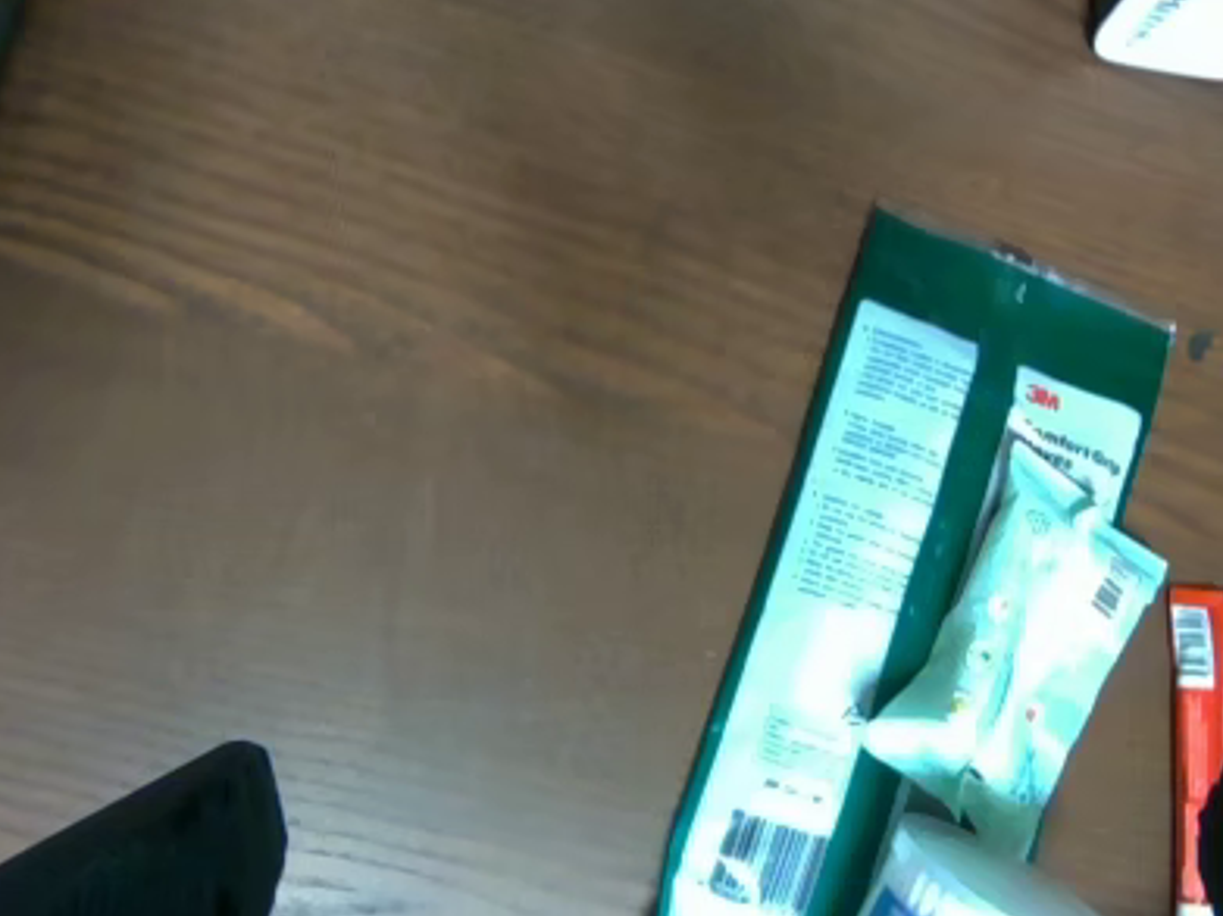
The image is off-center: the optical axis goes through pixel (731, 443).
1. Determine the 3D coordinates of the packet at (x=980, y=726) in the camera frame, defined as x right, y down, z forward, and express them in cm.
(8.6, 9.8, 35.2)
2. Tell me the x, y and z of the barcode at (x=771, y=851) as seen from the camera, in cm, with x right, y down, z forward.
(1.4, 14.5, 35.9)
